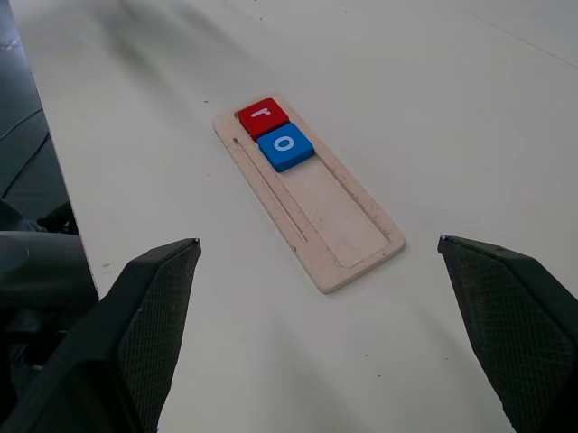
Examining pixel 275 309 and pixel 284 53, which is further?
pixel 284 53

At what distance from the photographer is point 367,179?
238 mm

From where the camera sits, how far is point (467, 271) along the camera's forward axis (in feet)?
0.293

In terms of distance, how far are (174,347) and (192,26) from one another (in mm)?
368

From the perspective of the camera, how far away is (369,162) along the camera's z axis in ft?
0.801

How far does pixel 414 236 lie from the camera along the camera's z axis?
21.1cm

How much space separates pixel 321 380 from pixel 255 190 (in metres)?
0.124

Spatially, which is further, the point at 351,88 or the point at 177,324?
the point at 351,88

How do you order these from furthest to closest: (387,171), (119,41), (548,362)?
1. (119,41)
2. (387,171)
3. (548,362)

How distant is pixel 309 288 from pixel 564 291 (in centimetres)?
14.3

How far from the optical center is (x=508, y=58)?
11.45 inches

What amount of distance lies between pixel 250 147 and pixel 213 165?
3.0cm

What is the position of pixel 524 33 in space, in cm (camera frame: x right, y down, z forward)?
(20.9, -15.9, 30.6)

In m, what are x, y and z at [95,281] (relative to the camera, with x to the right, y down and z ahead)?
(-0.116, 0.040, 0.218)

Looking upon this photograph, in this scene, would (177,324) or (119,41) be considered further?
(119,41)

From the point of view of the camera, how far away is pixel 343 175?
0.779ft

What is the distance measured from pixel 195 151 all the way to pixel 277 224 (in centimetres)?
9.3

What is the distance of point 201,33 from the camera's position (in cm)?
35.4

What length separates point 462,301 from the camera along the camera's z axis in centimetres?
9.2

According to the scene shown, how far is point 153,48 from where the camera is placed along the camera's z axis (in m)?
0.349

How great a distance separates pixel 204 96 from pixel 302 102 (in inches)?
3.30

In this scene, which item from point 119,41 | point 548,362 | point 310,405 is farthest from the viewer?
point 119,41

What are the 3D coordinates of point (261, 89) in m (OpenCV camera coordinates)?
(-0.019, -0.105, 0.295)
